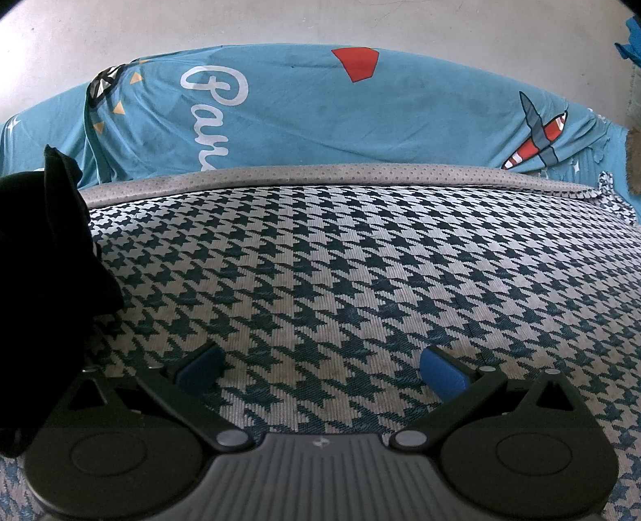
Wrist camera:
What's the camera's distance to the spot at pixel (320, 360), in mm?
About 147 mm
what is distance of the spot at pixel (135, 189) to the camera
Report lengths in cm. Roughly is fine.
About 30 cm
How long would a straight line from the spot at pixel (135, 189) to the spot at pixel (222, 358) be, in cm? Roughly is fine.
About 27 cm
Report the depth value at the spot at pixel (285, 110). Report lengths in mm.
About 321 mm
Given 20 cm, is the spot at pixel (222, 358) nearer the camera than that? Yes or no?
Yes
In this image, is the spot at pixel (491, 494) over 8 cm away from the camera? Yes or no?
No
